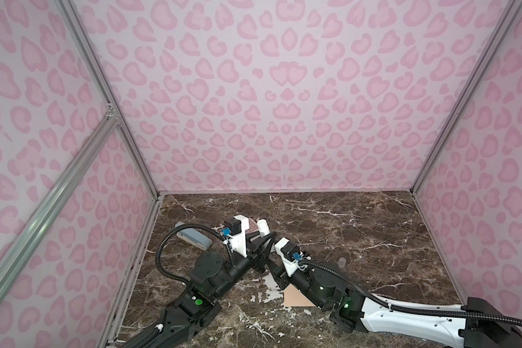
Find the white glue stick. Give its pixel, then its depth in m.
(263, 228), 0.664 m
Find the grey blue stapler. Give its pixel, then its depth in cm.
(194, 236), 102.7 cm
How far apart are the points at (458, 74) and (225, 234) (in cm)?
90.9
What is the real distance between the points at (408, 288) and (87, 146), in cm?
112.3
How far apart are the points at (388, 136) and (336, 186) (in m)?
0.301
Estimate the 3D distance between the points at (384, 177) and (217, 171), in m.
0.742
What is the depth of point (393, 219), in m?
1.130
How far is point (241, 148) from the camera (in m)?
1.100
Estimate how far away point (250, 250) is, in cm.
62.4
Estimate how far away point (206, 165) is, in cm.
116.2
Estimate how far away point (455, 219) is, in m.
1.019
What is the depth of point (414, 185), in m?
1.240
